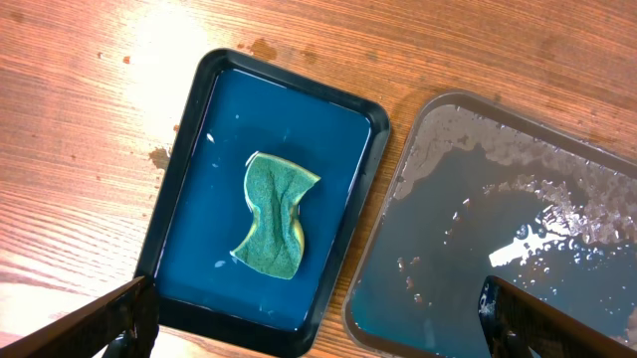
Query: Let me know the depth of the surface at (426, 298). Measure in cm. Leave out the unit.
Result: 36.9
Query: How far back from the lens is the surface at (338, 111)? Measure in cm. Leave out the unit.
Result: 33.8
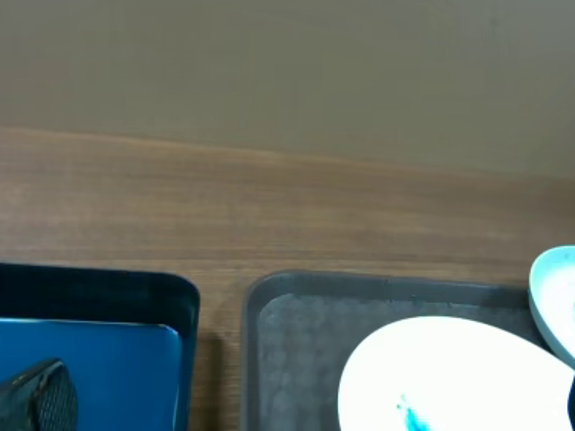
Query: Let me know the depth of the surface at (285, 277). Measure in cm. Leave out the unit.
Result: 38.7
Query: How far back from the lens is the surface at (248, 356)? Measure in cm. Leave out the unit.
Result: 32.3
